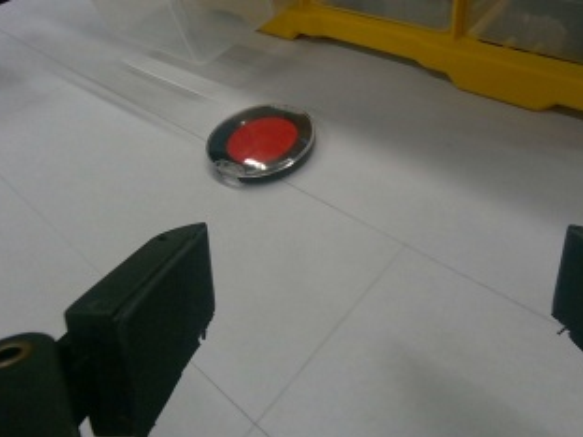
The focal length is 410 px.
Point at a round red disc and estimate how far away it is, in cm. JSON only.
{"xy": [262, 140], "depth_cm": 22.7}
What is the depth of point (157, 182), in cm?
23.0
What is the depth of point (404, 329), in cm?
15.8
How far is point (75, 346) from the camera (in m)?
0.059
